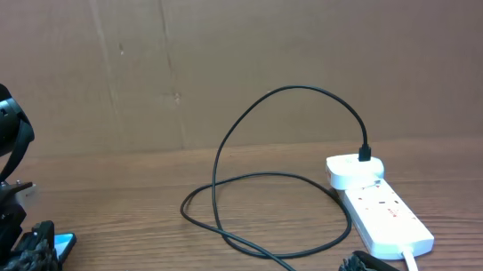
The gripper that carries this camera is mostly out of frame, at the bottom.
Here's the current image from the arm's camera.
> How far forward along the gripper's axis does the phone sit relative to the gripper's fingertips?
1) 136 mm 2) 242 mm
2)
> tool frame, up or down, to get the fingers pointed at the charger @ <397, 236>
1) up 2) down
2)
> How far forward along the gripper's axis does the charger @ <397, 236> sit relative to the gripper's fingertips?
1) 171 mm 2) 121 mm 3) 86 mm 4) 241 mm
1)
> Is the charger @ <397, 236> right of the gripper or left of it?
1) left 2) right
2)
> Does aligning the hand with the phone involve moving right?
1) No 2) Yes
1)
